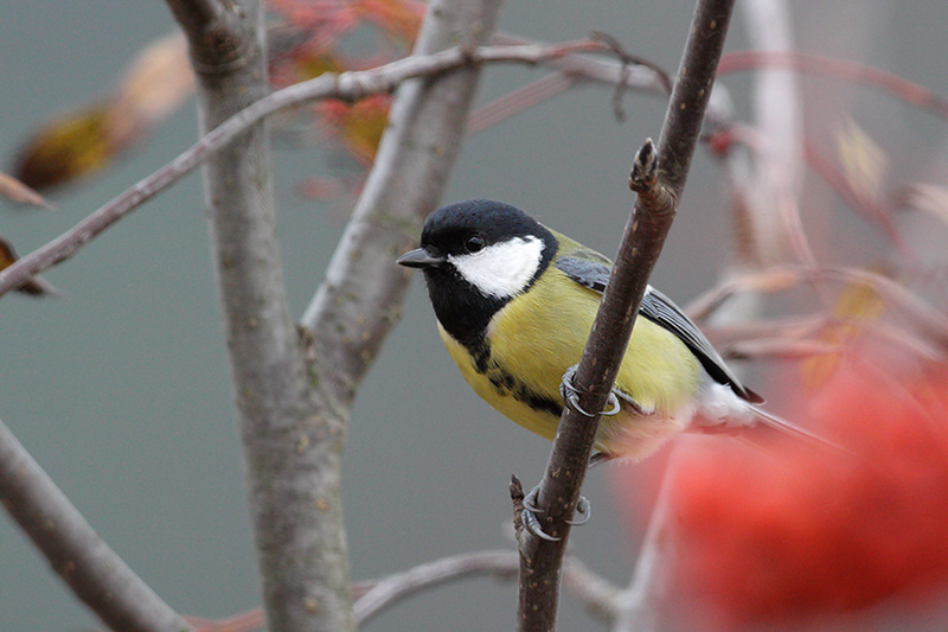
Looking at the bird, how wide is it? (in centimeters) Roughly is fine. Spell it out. four centimetres
